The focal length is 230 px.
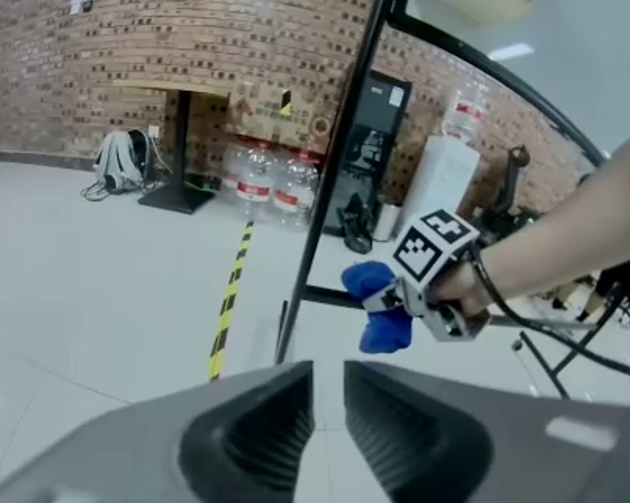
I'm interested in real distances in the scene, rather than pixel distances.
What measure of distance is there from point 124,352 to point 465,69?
2.497m

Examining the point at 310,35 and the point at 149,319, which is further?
the point at 310,35

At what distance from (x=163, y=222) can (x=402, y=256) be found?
1.305m

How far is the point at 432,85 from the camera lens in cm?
141.0

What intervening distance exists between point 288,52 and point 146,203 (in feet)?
4.426

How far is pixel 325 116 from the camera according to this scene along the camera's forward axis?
46.71 inches

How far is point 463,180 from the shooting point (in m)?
1.423

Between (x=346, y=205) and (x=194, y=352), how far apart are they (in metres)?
1.146

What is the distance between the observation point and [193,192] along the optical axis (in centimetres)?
155.1

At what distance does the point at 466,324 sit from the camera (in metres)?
0.258

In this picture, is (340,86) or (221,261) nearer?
(221,261)

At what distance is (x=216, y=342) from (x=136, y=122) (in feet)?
5.963

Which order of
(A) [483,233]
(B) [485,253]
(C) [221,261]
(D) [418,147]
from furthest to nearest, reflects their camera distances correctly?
(A) [483,233] → (D) [418,147] → (C) [221,261] → (B) [485,253]

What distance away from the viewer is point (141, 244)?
0.963 metres

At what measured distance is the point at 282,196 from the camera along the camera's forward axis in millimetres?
1359

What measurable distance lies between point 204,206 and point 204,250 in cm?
53.0

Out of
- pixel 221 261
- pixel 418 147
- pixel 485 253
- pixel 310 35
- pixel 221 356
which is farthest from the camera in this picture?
pixel 418 147

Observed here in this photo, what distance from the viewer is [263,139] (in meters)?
1.251

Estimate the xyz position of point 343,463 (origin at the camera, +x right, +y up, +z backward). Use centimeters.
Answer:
(6.6, -50.8, -45.3)

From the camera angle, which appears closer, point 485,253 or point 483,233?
point 485,253

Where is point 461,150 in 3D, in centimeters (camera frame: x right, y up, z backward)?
(95.2, 65.5, -131.9)

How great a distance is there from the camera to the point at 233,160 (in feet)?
4.480

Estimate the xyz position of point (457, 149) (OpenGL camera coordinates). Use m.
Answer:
(0.915, 0.660, -1.315)
